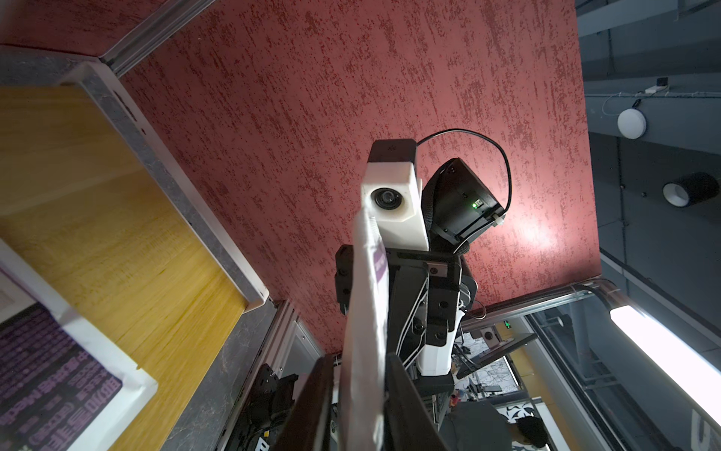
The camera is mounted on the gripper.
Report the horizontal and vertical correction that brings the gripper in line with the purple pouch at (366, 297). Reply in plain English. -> It needs 0.003 m right and 0.020 m up.
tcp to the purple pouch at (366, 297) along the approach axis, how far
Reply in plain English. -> Still 0.013 m.
